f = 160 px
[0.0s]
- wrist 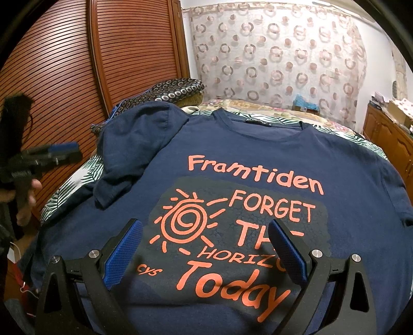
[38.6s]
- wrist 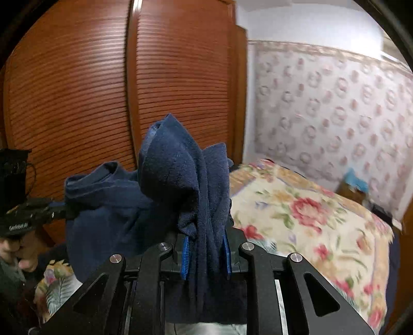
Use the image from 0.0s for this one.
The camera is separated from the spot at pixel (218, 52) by 63.9 inches.
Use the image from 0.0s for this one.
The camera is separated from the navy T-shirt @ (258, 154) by 10.6 inches.
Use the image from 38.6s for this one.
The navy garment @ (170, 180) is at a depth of 3.6 inches.
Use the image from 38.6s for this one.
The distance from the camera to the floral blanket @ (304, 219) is 28.4 inches.
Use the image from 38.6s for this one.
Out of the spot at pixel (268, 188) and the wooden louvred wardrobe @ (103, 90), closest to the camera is the wooden louvred wardrobe @ (103, 90).
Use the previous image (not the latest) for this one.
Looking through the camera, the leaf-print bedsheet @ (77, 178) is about 11.6 inches away.
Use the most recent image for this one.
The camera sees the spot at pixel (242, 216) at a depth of 29.8 inches.
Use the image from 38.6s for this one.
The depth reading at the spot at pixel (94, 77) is 20.0 inches.
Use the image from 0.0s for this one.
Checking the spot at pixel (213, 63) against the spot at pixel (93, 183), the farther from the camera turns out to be the spot at pixel (213, 63).
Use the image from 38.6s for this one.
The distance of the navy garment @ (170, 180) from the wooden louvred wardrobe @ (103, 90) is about 30.6 inches.
